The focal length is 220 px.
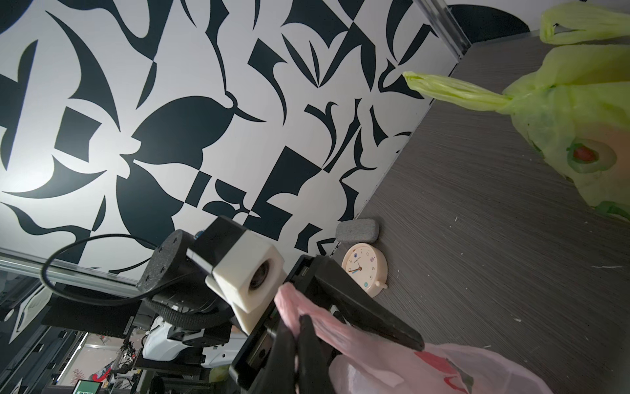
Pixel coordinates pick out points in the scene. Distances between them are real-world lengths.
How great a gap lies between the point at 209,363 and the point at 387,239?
0.455 m

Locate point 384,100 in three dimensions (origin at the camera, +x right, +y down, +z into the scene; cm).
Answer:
(23.5, -26.6, 63.8)

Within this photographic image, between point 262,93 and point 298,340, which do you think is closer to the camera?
point 298,340

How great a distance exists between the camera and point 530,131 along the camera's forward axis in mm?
269

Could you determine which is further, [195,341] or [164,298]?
[195,341]

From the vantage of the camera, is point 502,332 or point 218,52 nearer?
point 502,332

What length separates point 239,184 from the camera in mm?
609

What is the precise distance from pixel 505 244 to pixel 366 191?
1.339 ft

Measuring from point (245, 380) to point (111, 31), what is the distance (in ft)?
1.964

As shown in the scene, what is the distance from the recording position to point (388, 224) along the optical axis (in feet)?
1.900

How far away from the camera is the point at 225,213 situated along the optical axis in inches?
24.78

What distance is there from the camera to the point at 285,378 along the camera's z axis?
0.216 feet

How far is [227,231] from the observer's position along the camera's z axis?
130 mm

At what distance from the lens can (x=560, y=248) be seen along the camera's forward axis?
1.020 ft

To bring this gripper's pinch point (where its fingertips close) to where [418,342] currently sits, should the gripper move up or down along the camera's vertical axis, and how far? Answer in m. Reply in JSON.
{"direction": "down", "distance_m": 0.033}

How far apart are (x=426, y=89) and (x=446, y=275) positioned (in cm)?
31.5

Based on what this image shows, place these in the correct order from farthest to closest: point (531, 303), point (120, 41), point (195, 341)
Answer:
point (120, 41) → point (531, 303) → point (195, 341)

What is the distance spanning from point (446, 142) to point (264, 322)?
55.8 cm

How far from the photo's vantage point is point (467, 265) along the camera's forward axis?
1.303 feet

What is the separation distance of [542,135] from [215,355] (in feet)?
1.846

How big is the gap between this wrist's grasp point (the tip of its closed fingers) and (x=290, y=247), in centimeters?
65.5

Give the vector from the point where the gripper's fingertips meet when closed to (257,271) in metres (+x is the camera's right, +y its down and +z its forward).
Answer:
(-0.027, -0.012, 0.030)

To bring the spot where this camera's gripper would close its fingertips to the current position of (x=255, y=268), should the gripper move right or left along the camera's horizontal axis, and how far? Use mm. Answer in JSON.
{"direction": "left", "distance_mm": 26}

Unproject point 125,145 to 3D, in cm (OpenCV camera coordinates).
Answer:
(-40.3, -11.3, 49.9)

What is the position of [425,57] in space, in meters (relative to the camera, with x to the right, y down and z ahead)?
(0.345, -0.371, 0.621)

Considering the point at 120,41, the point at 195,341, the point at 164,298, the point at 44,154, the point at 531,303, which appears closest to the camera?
the point at 164,298

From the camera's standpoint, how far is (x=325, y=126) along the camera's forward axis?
2.033 feet
